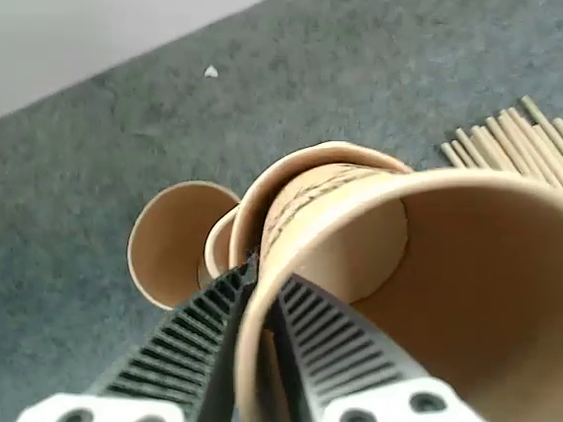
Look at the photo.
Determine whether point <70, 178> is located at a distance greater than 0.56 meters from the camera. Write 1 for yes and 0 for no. 0
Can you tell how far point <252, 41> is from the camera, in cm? approx. 37.5 centimeters
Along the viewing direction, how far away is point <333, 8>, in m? approx. 0.372 meters
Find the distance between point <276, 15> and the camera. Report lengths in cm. approx. 37.8 centimeters
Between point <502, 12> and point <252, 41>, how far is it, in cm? approx. 20.1 centimeters
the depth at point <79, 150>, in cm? approx. 36.9 centimeters
